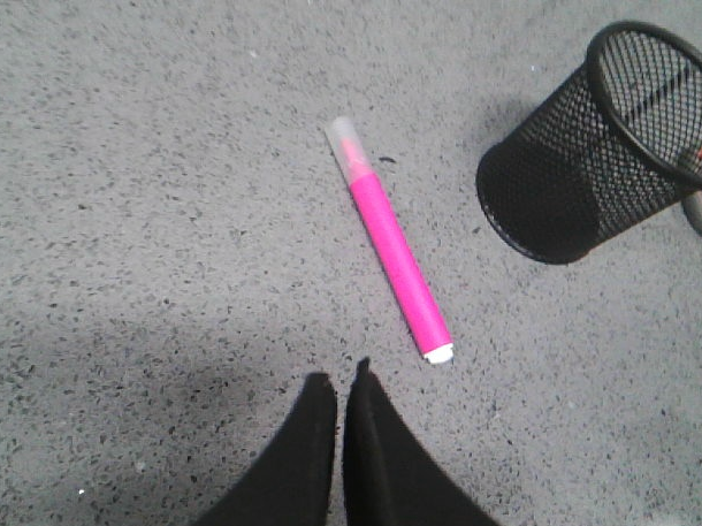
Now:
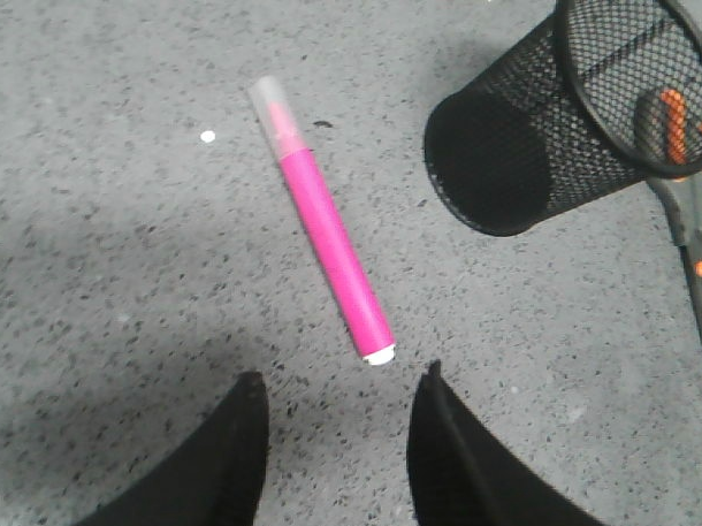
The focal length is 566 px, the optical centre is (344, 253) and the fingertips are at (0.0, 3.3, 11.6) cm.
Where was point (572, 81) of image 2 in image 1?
[608, 110]
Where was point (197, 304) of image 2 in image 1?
[277, 296]
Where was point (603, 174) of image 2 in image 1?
[646, 198]
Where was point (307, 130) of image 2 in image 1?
[373, 163]
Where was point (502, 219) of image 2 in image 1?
[552, 247]
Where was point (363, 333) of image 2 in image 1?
[423, 332]
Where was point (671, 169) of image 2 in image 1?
out of view
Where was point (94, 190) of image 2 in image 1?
[199, 199]
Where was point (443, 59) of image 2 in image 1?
[492, 113]
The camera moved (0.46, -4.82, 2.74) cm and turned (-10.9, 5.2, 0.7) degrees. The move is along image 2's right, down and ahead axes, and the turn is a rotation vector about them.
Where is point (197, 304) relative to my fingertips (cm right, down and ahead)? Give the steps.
In image 1: (277, 296)
Lens distortion: small
With the camera's turn undone = (277, 296) rotated by (10.9, -5.2, -0.7) degrees = (224, 189)
Shift in y = 189 - 304 = -115 px
Pixels from centre = 189 - 253 = -64 px
Depth = (focal length * move down - pixels from centre * move ahead) / shift = (566 * (-4.82) - (-64) * 2.74) / (-115) = (-2728.12 - (-175.36)) / (-115) = -2552.76 / (-115) = 22.2 cm
Right of the camera = (x - centre x) * depth / focal length = (197 - 344) * 22.2 / 566 = -5.8 cm
Down from the camera = (y - centre y) * depth / focal length = (304 - 253) * 22.2 / 566 = 2.0 cm
From the fingertips = (right, down, depth) - fingertips = (-5.8, 2.0, 22.2) - (0.0, 3.3, 11.6) = (-5.8, -1.3, 10.6) cm
Between the fingers? no
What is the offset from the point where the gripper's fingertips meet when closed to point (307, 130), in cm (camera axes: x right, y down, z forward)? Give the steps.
In image 1: (373, 163)
Lens distortion: small
With the camera's turn undone = (373, 163) rotated by (10.9, -5.2, -0.7) degrees = (320, 48)
Shift in y = 48 - 130 = -82 px
Pixels from centre = 48 - 253 = -205 px
Depth = (focal length * move down - pixels from centre * move ahead) / shift = (566 * (-4.82) - (-205) * 2.74) / (-82) = (-2728.12 - (-561.7)) / (-82) = -2166.42 / (-82) = 26.4 cm
Right of the camera = (x - centre x) * depth / focal length = (307 - 344) * 26.4 / 566 = -1.7 cm
Down from the camera = (y - centre y) * depth / focal length = (130 - 253) * 26.4 / 566 = -5.7 cm
From the fingertips = (right, down, depth) - fingertips = (-1.7, -5.7, 26.4) - (0.0, 3.3, 11.6) = (-1.7, -9.0, 14.8) cm
Between the fingers? no
